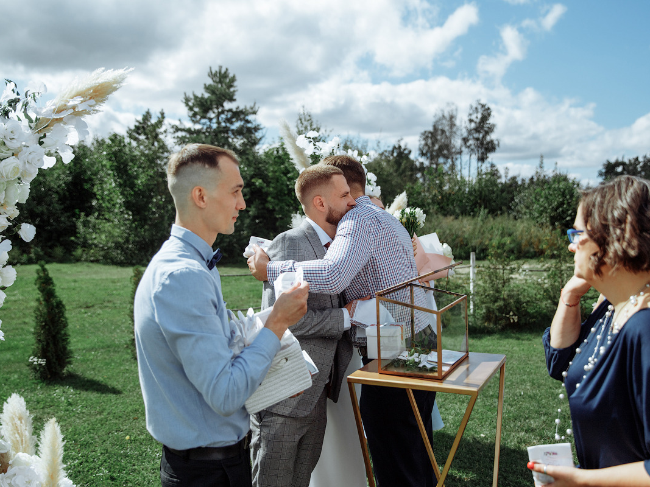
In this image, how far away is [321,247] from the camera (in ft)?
9.95

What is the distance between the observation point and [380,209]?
3.00 m

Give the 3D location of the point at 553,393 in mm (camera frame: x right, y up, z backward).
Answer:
(2784, -1830, -5962)

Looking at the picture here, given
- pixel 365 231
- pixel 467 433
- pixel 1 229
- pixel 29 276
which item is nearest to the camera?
pixel 1 229

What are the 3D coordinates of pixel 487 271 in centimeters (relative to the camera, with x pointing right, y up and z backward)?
(303, -52, -912)

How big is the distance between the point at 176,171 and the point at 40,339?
19.2 ft

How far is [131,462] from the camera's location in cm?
438

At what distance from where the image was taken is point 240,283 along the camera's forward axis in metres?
13.9

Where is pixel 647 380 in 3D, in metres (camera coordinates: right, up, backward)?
(1.02, -0.43, -1.54)

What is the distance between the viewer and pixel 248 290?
1286 centimetres

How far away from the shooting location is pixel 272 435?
278cm

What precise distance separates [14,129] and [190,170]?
827mm

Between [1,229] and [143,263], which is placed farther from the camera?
[143,263]

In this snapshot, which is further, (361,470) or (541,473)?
(361,470)

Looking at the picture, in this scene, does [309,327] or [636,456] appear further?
[309,327]

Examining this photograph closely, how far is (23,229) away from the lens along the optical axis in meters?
2.14

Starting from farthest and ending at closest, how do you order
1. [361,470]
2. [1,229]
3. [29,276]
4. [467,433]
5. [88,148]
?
[88,148] → [29,276] → [467,433] → [361,470] → [1,229]

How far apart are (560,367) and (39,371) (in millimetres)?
6616

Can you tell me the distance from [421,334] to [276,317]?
3.41ft

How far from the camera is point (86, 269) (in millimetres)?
16874

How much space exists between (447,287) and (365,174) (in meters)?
5.69

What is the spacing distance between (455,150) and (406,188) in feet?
49.8

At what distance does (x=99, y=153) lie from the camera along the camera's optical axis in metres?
22.3
